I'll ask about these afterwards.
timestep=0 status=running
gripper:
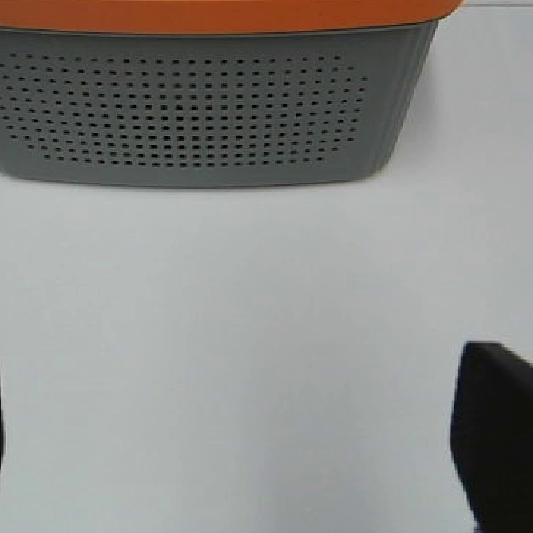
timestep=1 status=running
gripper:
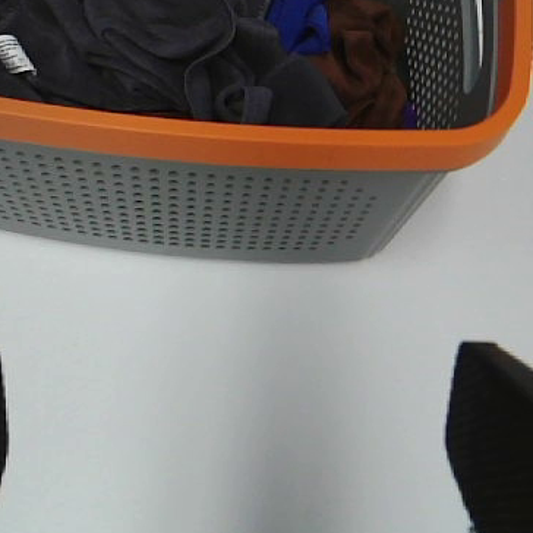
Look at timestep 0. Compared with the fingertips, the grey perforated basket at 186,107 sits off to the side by 0.8 in left.
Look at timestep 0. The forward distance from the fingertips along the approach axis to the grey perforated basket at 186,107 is 14.7 in.
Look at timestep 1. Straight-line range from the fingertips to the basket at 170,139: 9.0 in.
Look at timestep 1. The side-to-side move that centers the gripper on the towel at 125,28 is 2.4 in left.
